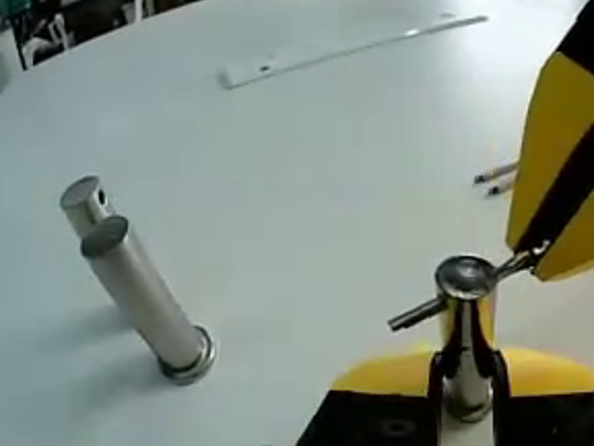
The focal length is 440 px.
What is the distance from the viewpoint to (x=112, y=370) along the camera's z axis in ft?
0.571

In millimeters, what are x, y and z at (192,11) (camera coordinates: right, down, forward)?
(-238, -399, 792)

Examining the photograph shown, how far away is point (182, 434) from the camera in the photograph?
0.145m

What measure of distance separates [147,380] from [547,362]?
0.149 m

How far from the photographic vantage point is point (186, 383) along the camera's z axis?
0.162 metres

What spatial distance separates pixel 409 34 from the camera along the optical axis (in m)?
0.408

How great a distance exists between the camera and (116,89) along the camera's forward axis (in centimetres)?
47.8

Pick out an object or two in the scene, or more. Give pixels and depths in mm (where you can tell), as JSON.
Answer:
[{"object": "cotter pin", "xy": [419, 312]}, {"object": "spare cotter pins", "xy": [491, 178], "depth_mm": 206}]

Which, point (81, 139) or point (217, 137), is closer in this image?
point (217, 137)

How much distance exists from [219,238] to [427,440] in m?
0.166

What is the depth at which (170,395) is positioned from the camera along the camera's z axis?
15.9 centimetres

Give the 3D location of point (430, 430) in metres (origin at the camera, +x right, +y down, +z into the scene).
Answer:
(0.022, 0.041, 0.075)

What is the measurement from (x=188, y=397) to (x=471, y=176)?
17.3cm

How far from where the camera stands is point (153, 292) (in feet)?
0.465

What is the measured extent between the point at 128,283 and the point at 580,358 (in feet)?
0.495

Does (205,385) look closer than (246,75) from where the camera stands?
Yes

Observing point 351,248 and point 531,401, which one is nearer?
point 531,401

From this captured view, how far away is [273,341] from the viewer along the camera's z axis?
16.7cm
